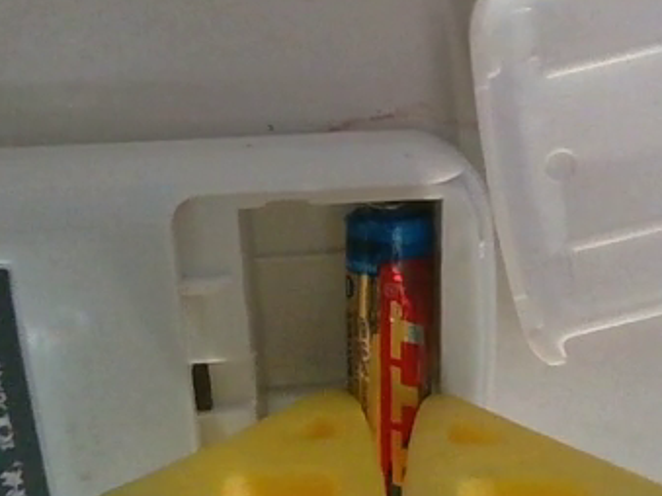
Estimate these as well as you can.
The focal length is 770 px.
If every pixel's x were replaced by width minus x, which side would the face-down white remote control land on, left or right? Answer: right
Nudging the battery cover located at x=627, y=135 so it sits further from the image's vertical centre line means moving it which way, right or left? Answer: right
